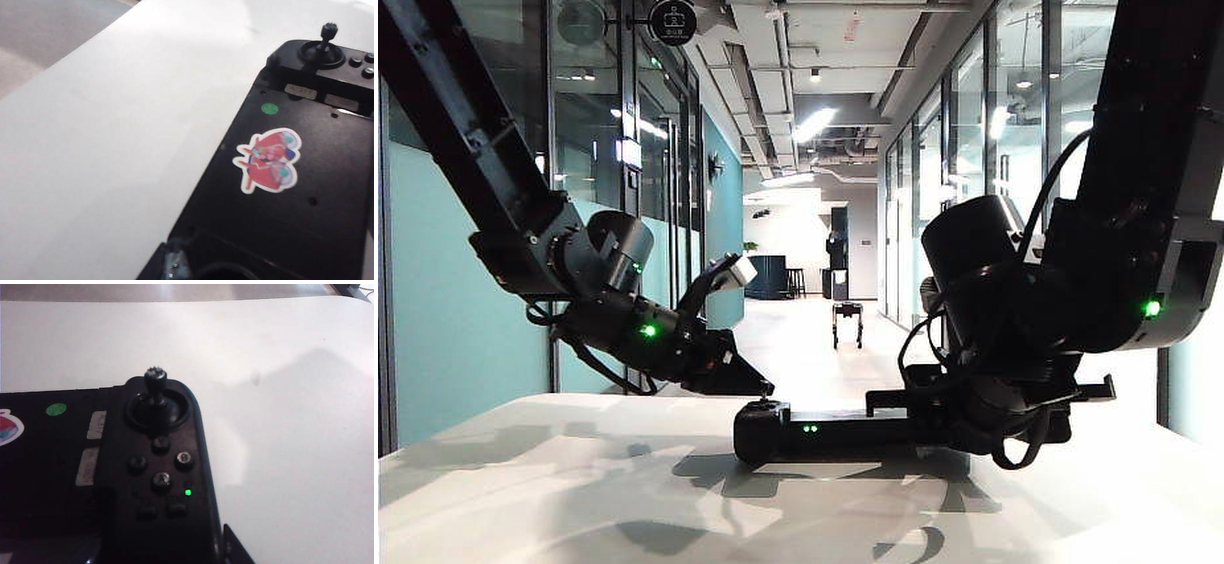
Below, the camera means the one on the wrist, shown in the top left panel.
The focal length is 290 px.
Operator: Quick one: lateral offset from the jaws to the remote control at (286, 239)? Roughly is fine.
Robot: right 5 centimetres
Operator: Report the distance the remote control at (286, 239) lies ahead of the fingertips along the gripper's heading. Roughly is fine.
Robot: around 3 centimetres
